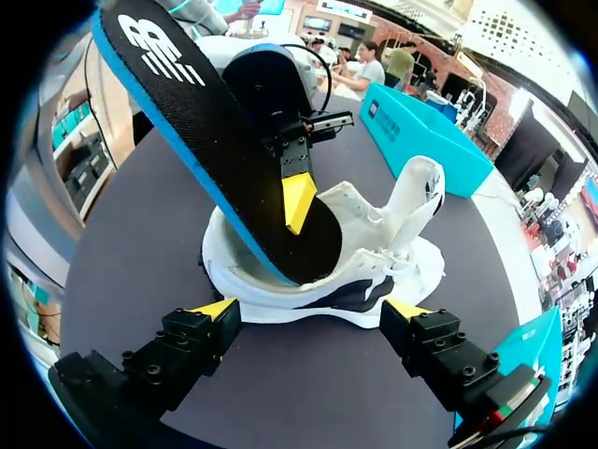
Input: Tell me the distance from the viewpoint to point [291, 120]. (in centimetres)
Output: 15.2 centimetres
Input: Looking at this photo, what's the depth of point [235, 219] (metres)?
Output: 0.092 metres
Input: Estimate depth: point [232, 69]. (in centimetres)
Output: 10.6 centimetres
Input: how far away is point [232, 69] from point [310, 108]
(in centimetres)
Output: 8.2 centimetres
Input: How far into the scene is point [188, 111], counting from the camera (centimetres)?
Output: 6.3 centimetres
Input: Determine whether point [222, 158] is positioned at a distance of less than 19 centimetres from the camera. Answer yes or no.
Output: yes
